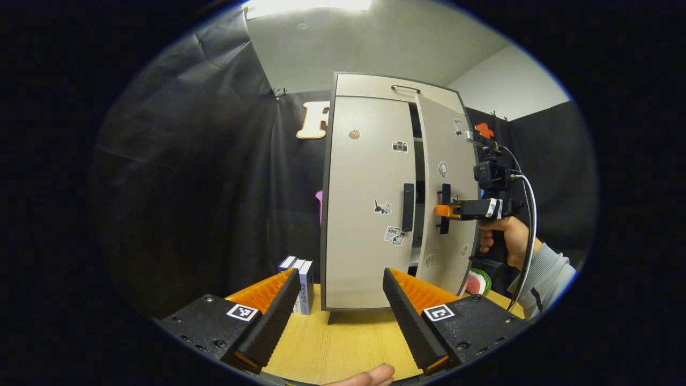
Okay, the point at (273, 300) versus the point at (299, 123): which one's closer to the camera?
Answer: The point at (273, 300).
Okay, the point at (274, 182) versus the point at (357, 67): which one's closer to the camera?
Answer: The point at (274, 182).
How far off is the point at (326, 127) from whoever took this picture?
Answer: Around 36.3 inches.
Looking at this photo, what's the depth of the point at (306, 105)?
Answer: Around 36.7 inches.
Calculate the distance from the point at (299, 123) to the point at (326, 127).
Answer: Around 7.0 inches.
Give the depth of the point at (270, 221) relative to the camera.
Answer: Around 34.9 inches.
